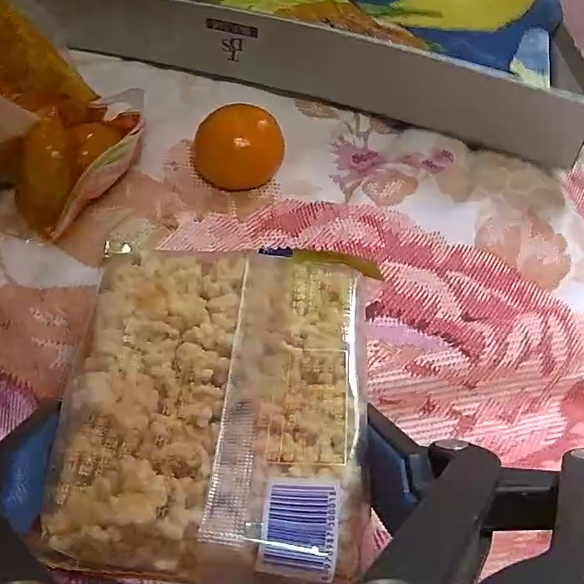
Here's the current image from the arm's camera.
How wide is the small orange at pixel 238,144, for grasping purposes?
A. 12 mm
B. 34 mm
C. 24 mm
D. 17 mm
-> B
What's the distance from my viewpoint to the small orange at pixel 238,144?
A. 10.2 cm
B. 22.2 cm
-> B
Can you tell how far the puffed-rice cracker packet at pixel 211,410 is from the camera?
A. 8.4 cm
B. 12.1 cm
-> B
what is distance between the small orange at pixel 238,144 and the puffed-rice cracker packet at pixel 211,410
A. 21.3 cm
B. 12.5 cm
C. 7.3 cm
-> B
